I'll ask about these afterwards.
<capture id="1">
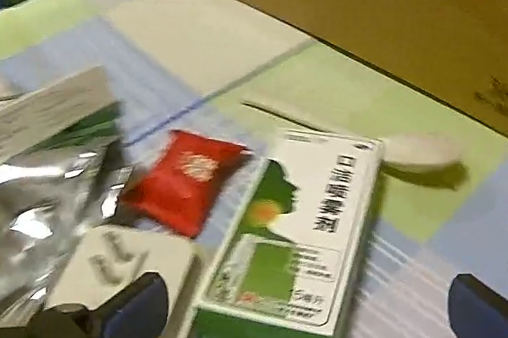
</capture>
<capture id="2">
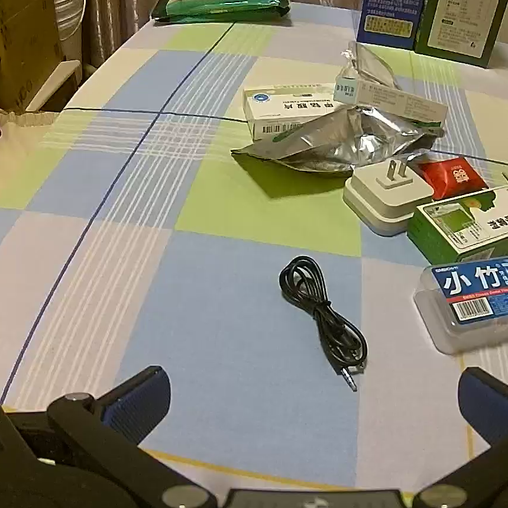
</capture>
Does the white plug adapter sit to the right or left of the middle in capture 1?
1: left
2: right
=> 1
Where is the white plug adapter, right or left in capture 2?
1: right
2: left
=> 1
